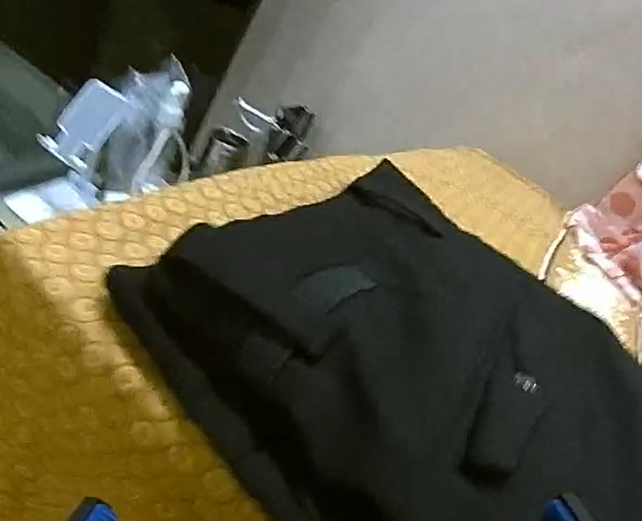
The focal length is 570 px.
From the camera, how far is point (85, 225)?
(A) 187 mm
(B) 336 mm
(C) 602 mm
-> (A) 187 mm
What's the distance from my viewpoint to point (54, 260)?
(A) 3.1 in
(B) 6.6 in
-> (B) 6.6 in
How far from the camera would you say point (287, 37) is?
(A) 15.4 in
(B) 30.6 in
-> (B) 30.6 in
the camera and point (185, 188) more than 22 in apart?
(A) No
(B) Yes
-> (A) No
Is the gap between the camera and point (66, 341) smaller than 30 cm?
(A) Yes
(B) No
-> (A) Yes
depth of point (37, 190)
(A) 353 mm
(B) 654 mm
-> (B) 654 mm
